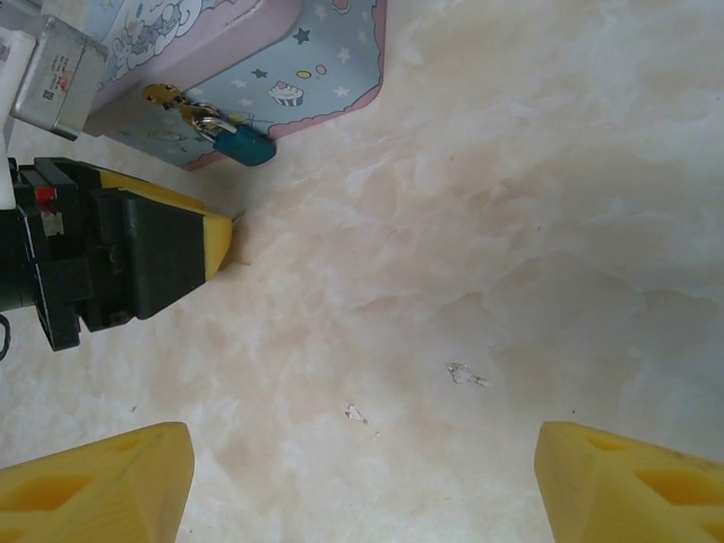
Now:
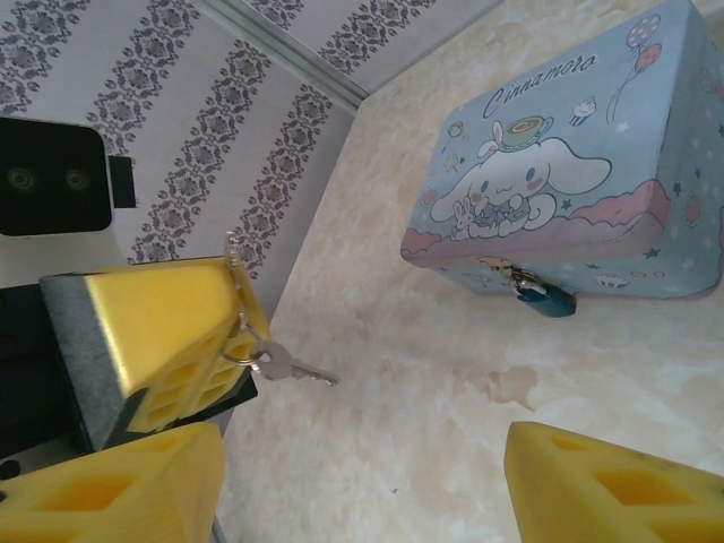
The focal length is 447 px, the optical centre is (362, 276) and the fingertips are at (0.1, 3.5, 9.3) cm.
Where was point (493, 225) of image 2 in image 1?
[149, 47]
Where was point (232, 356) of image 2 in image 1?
out of view
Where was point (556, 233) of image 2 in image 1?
[203, 28]
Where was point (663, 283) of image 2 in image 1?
[330, 84]
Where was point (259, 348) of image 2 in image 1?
out of view
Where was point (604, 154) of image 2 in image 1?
out of view
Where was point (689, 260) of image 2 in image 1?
[345, 50]
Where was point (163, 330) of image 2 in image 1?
out of view
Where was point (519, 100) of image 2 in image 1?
out of view
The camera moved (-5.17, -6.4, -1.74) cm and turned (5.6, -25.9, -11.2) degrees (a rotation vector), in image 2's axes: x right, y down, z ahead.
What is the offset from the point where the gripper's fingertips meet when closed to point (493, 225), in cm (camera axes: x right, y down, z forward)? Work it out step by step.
Same point in image 1: (149, 47)
Lens distortion: small
Without the rotation = (149, 47) rotated by (-5.6, 25.9, 11.2) degrees = (406, 101)
Shift in y = 101 − 225 = -124 px
Pixels from centre = 101 − 276 = -175 px
Depth = (focal length × move down − pixels from centre × move ahead) / shift = (447 × (-6.4) − (-175) × (-1.74)) / (-124) = (-2860.8 − 304.5) / (-124) = -3165.3 / (-124) = 25.5 cm
Right of the camera = (x − centre x) × depth / focal length = (493 − 362) × 25.5 / 447 = 7.5 cm
Down from the camera = (y − centre y) × depth / focal length = (225 − 276) × 25.5 / 447 = -2.9 cm
Offset = (right, down, depth) − fingertips = (7.5, -2.9, 25.5) − (0.1, 3.5, 9.3) = (7.4, -6.4, 16.2) cm
Between the fingers? no
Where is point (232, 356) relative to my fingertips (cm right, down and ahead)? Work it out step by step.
Same point in image 1: out of view, so can't triangulate
Depth ≈ 13.6 cm
Right of the camera = (x − centre x) × depth / focal length = (232 − 362) × 13.6 / 447 = -4.0 cm
Down from the camera = (y − centre y) × depth / focal length = (356 − 276) × 13.6 / 447 = 2.4 cm
Offset = (right, down, depth) − fingertips = (-4.0, 2.4, 13.6) − (0.1, 3.5, 9.3) = (-4.1, -1.1, 4.3) cm
Between the fingers? no
